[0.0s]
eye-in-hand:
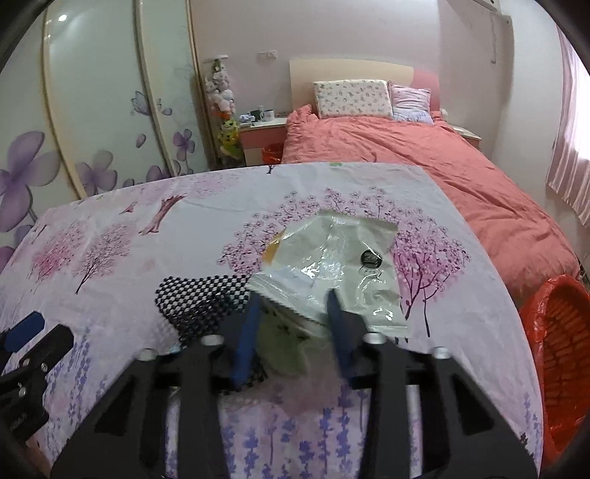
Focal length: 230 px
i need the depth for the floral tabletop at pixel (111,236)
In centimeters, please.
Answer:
26.3cm
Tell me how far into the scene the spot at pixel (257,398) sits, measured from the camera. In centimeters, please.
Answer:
12.1cm
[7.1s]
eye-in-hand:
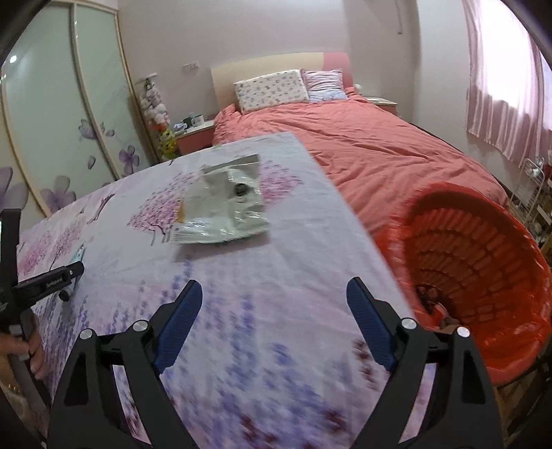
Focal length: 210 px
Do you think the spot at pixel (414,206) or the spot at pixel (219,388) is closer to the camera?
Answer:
The spot at pixel (219,388)
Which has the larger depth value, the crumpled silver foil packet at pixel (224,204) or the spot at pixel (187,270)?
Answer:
The crumpled silver foil packet at pixel (224,204)
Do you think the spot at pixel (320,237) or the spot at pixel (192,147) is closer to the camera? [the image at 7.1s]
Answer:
The spot at pixel (320,237)
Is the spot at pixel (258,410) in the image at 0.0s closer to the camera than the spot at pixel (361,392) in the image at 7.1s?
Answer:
No
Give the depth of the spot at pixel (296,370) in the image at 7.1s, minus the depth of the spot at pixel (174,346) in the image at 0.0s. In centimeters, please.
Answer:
-3.5cm
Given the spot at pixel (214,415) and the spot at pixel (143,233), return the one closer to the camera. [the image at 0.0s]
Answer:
The spot at pixel (214,415)
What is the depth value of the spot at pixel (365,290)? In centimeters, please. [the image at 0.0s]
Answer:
13.7cm
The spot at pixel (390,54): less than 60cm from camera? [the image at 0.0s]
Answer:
No
